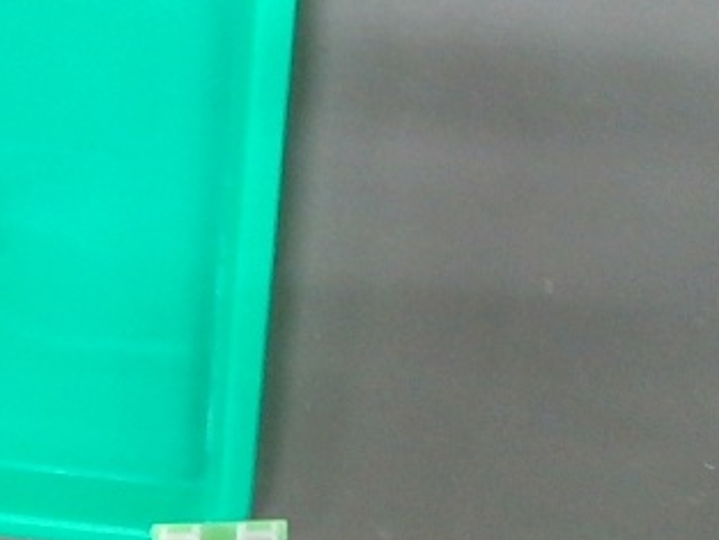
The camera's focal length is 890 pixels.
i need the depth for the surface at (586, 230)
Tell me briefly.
The depth is 401 millimeters.
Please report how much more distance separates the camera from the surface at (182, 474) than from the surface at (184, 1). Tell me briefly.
It's 90 millimeters deeper.
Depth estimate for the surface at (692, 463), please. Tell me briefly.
Maybe 451 millimeters.
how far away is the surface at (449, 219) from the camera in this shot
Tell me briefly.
The depth is 398 millimeters.
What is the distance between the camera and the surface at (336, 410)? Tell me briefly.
Maybe 436 millimeters.
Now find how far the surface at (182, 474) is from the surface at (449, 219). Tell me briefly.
189 millimeters
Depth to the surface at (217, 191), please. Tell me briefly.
That's 391 millimeters.
